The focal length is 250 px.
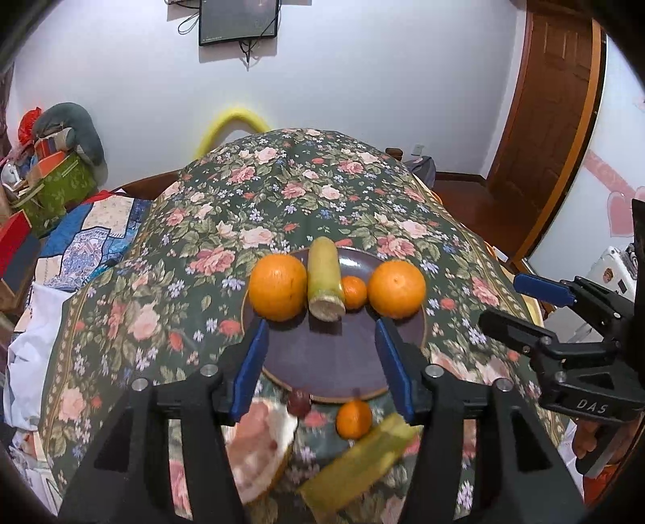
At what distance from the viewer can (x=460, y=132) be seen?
1.596 metres

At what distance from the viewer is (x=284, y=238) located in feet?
1.198

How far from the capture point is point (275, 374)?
0.199m

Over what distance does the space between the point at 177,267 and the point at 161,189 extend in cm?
64.5

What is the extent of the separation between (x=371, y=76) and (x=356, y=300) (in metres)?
1.490

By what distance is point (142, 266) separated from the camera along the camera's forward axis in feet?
0.973

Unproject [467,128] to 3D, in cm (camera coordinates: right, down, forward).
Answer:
(118.8, -108.0, 157.8)

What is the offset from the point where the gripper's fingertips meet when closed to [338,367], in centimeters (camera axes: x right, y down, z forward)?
(1.5, 6.7, 9.1)

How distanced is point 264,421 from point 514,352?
312 mm

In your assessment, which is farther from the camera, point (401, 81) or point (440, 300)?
point (401, 81)

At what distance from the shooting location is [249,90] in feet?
3.545

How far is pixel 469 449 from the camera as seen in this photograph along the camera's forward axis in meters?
0.151

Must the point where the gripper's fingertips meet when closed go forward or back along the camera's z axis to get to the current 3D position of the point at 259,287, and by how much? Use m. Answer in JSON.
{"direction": "forward", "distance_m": 0.088}

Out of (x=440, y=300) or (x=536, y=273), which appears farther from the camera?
(x=536, y=273)

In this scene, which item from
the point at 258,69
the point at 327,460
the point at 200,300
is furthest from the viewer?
the point at 258,69

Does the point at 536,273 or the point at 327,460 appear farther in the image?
the point at 536,273

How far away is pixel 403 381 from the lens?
0.235 ft

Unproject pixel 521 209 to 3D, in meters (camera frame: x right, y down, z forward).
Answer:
(1.625, -0.413, 1.525)

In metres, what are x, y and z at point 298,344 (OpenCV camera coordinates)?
(-0.025, 0.084, 0.237)

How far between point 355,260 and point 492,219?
1.850 metres

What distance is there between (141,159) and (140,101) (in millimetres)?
370

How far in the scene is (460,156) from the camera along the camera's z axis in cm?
177.6

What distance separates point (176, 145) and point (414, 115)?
1.547 m

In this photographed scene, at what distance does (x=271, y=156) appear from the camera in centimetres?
52.6

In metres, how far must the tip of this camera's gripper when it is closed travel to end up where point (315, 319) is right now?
0.134

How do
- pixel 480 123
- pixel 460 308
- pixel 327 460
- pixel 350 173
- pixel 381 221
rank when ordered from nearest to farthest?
pixel 327 460, pixel 460 308, pixel 381 221, pixel 350 173, pixel 480 123

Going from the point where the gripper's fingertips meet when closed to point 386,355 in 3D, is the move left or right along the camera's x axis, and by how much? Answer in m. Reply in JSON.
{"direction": "right", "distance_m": 0.026}
